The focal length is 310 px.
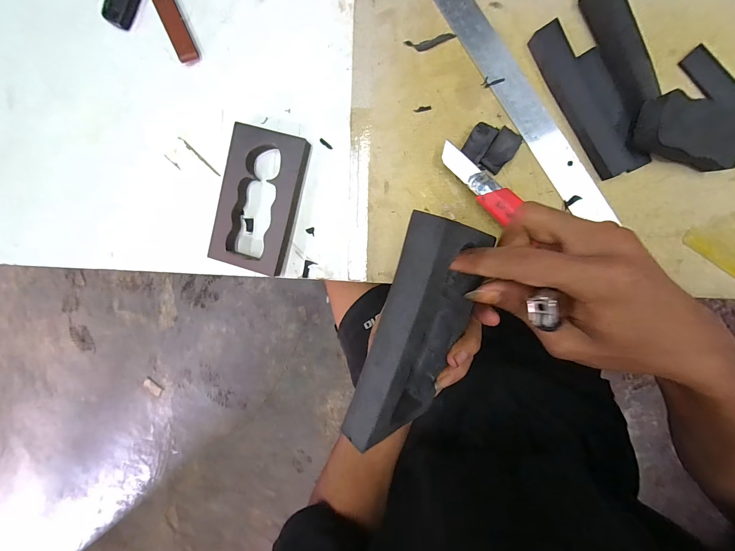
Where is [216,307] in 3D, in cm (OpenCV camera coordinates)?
(-53.8, 11.5, 110.4)

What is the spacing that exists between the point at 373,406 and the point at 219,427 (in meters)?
1.250

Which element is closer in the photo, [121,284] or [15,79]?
[15,79]

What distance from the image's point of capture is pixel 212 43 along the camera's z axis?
326mm

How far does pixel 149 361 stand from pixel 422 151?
1331 millimetres

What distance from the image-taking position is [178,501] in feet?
4.087

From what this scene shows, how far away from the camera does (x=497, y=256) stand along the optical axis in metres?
0.173

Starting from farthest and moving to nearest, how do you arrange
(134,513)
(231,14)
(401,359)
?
(134,513)
(231,14)
(401,359)

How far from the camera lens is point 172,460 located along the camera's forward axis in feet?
4.110

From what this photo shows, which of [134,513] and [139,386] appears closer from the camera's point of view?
[139,386]

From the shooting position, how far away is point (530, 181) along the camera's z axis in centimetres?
29.8

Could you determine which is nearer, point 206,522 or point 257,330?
point 257,330

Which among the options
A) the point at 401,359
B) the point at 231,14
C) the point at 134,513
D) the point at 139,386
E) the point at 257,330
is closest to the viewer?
the point at 401,359

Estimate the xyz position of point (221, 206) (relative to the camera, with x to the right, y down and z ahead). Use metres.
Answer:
(-0.153, -0.073, 0.324)

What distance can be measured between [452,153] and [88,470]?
6.281 ft

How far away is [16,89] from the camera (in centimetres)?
35.3

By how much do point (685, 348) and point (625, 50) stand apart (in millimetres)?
254

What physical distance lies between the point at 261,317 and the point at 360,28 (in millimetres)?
952

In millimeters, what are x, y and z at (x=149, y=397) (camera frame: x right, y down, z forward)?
(-854, 479, 1211)

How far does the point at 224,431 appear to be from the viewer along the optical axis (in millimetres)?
1183

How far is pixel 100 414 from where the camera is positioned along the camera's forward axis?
1292 millimetres

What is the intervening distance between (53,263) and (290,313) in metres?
0.706

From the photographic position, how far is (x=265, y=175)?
335 mm
